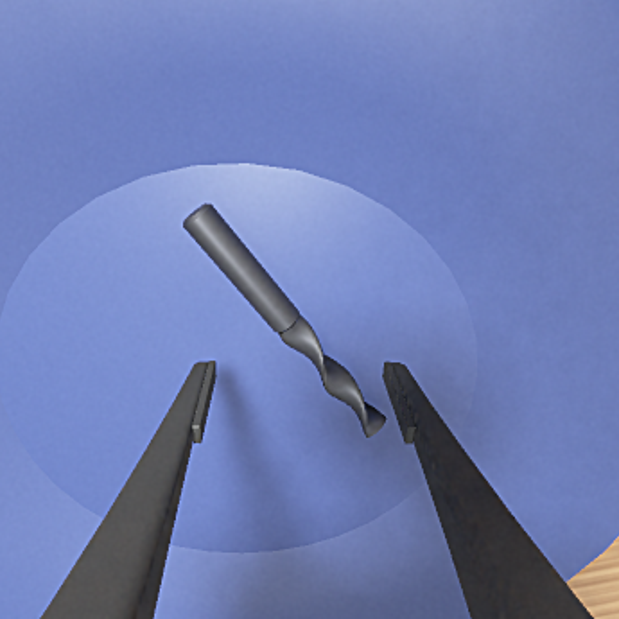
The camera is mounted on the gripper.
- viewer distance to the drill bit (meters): 0.100
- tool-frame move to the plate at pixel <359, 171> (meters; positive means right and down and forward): +0.013, -0.047, +0.010
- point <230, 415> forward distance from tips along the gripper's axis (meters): 0.010
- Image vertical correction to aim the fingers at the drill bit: up
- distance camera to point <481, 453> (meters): 0.130
